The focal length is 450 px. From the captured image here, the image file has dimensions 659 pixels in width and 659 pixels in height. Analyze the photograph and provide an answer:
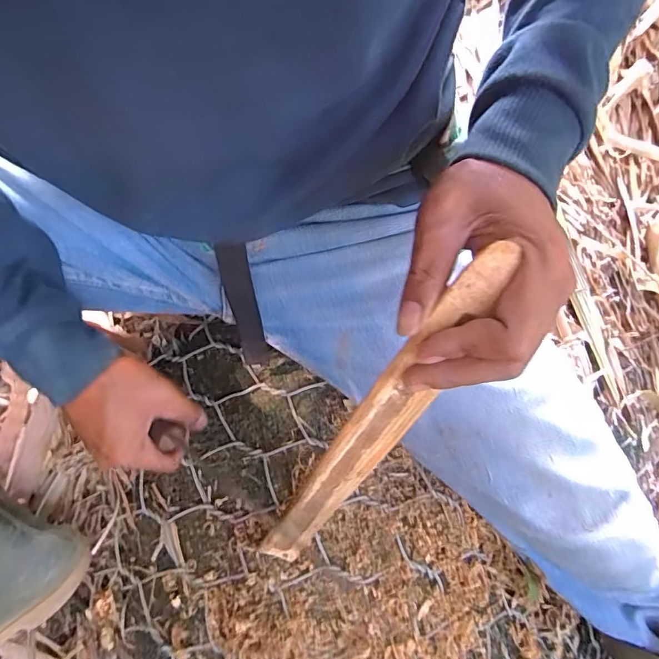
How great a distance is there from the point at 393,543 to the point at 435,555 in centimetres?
4.3

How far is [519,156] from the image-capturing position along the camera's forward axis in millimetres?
223

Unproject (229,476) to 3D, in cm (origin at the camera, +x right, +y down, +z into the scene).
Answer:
(-9.5, 13.9, 42.1)

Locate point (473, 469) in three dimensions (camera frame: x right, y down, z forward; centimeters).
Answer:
(12.0, 11.7, 37.0)

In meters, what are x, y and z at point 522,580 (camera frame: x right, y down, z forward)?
(0.193, 0.251, 0.445)

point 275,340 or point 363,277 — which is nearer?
point 363,277

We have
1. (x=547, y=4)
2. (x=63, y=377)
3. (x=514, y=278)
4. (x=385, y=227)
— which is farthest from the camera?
(x=385, y=227)

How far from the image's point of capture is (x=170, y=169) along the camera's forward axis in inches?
10.57

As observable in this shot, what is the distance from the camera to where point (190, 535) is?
417 millimetres

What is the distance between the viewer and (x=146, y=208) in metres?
0.304

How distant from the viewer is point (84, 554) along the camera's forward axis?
1.444 feet

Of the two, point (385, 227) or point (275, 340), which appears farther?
point (275, 340)

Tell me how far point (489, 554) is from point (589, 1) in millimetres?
436

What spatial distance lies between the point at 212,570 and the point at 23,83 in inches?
15.20

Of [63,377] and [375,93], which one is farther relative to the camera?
[63,377]

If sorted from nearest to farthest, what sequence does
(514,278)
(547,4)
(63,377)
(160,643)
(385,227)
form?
(514,278) < (547,4) < (63,377) < (385,227) < (160,643)

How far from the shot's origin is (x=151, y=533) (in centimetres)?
43.8

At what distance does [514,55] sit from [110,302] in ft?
1.146

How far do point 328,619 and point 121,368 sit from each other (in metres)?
0.272

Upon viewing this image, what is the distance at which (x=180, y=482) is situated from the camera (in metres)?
0.437

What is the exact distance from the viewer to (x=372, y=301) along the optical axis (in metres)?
0.358

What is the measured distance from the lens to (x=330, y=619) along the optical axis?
0.381 meters

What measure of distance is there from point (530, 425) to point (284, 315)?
21.9 cm
